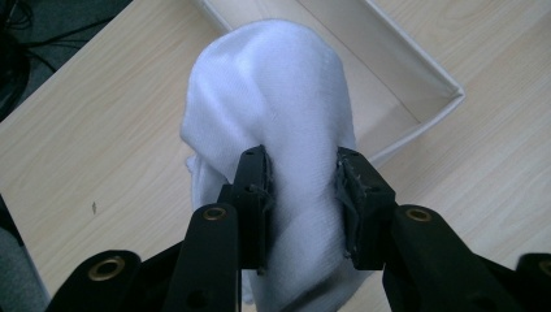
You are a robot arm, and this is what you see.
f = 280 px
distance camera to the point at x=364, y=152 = 0.304 meters
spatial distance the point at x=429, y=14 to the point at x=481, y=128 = 0.142 meters
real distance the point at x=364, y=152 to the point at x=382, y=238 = 0.237 meters
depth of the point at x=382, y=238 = 0.078 meters
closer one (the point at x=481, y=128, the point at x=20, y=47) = the point at x=481, y=128
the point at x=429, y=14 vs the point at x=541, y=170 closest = the point at x=541, y=170
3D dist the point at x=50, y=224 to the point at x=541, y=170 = 0.578 meters
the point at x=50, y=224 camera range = 0.375 meters
